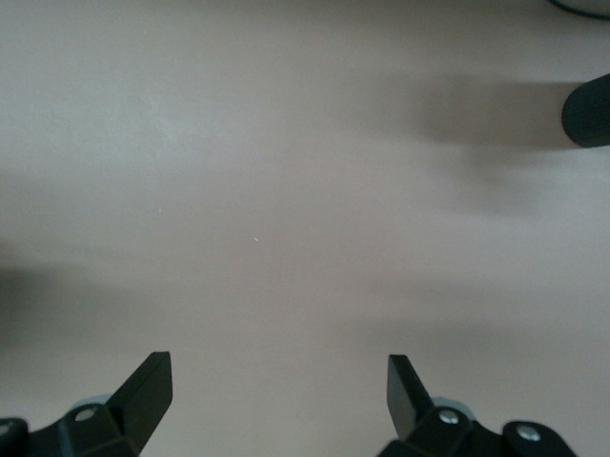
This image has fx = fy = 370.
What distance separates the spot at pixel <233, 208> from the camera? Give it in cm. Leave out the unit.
55.1

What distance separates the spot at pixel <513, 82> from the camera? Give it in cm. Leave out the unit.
53.5

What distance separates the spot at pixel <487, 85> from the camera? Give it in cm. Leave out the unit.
53.5

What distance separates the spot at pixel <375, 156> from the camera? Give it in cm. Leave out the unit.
54.5

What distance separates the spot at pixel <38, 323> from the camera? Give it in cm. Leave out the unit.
56.7

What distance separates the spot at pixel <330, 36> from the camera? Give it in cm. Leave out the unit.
52.5

